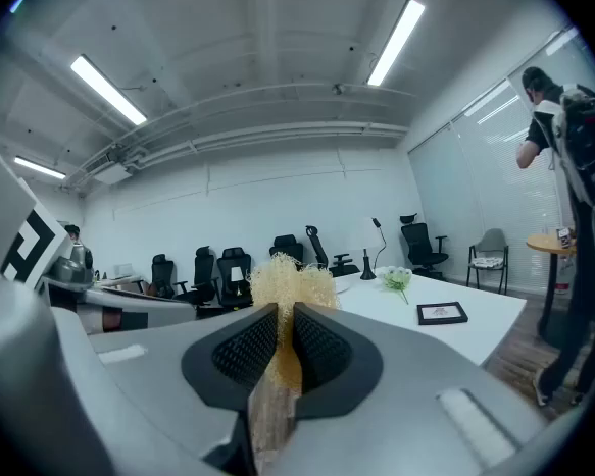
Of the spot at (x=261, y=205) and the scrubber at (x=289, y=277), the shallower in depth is the scrubber at (x=289, y=277).
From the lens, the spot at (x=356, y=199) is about 2.45 m away.
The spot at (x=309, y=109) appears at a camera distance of 2.11 m.
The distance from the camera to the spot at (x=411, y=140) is 2.08 m.
